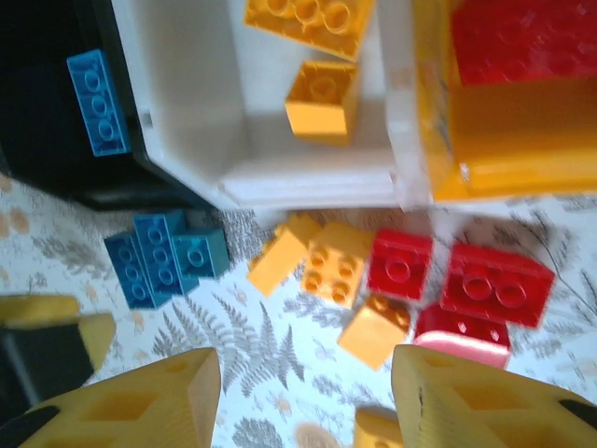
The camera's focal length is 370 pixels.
The fingertips will meet the white container near column 212, row 78 after a gripper-frame move of 0.05 metres left, 0.06 metres up and 0.14 metres forward.
To center the orange-yellow container near column 469, row 133 on the tool axis, the gripper moves 0.08 metres right and 0.04 metres up.
Projected onto the approach axis, the distance from the fingertips to the orange-yellow container near column 469, row 133 comes to 0.11 metres.
Distance from the claw tips to the red lego near column 492, row 285 is estimated at 0.13 metres.
Distance from the claw tips to the orange lego near column 284, row 251 is estimated at 0.12 metres.
